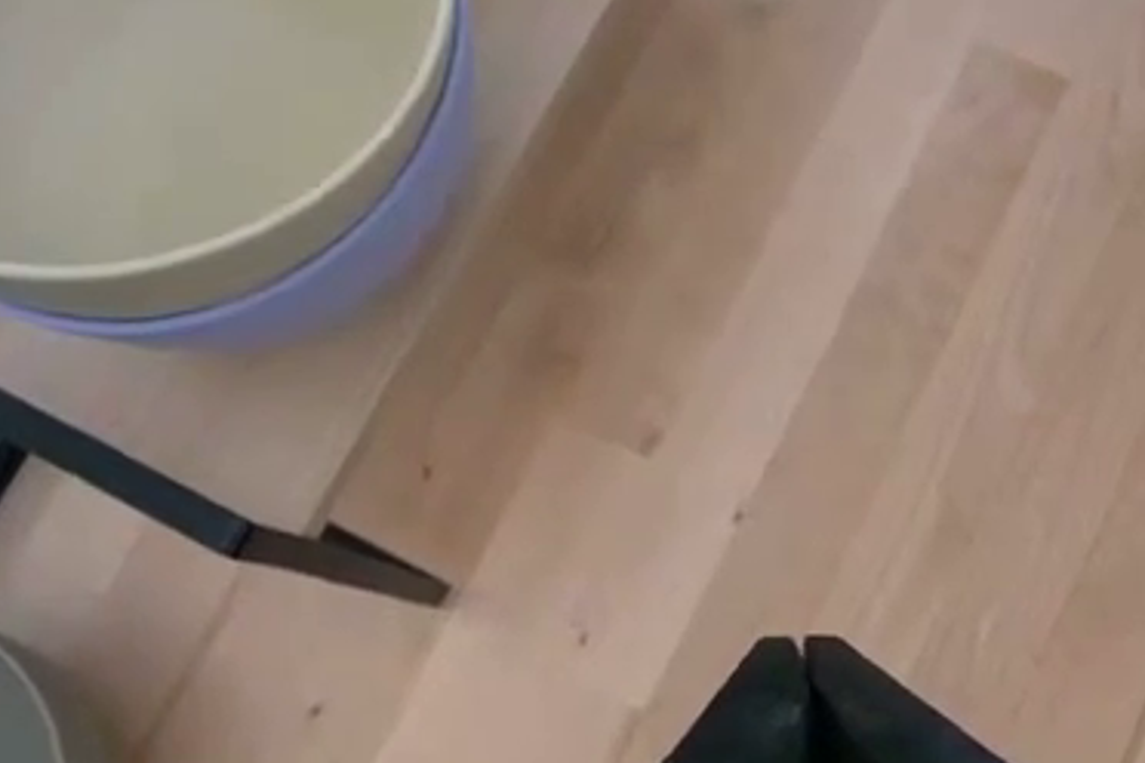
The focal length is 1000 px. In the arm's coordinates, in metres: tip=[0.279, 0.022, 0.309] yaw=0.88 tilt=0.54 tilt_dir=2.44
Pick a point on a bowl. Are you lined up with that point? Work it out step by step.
Bowl: at (103, 121)
Going straight down, the gripper lands at: (743, 697)
Offset right in the image ≈ -0.167 m
Offset up in the image ≈ 0.142 m
Image right, in the arm's axes = (cos(yaw), sin(yaw)) = (cos(0.88), sin(0.88)) = (0.637, 0.771)
Image up, in the arm's axes = (-sin(yaw), cos(yaw)) = (-0.771, 0.637)
Move = offset right × image right + offset up × image up = -0.167 × (0.637, 0.771) + 0.142 × (-0.771, 0.637) = (-0.216, -0.038) m
New position = tip + move = (0.279, 0.022) + (-0.216, -0.038) = (0.063, -0.016) m
Length of the move = √((-0.216)² + (-0.038)²) = 0.219 m
Lined up (within 0.02 m)? 0.219 ≥ 0.02, so no
